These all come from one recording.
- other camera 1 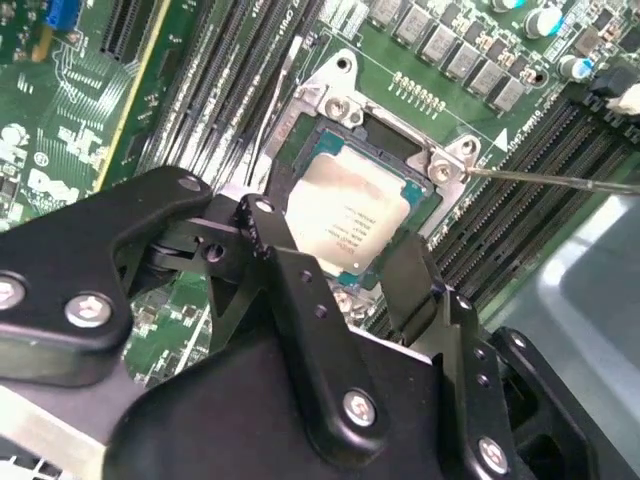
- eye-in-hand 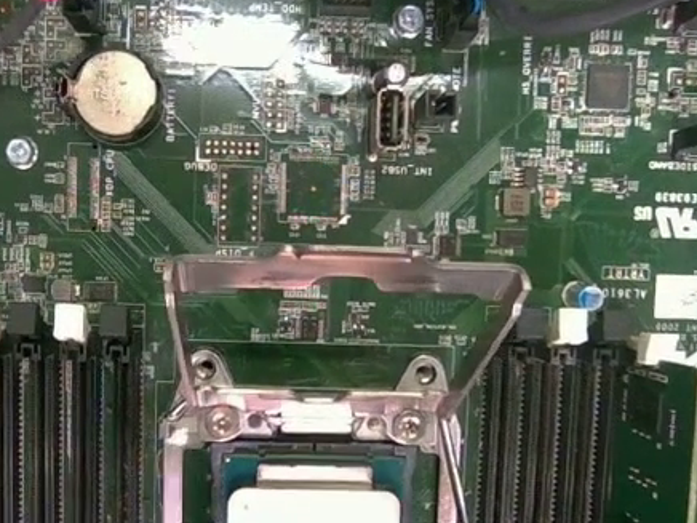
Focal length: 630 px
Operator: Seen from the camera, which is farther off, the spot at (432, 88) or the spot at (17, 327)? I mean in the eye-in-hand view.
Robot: spot at (432, 88)
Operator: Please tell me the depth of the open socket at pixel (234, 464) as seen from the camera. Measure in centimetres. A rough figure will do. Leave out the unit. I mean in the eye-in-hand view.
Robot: 15
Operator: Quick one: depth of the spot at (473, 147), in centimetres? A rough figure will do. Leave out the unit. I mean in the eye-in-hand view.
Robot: 17
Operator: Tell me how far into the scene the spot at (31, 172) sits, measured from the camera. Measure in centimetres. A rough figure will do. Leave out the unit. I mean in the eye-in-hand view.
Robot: 15
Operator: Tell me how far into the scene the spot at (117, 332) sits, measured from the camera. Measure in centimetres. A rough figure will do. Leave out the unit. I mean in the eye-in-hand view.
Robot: 14
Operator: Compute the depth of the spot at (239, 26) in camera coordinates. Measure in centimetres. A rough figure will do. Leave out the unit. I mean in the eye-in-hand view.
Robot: 16
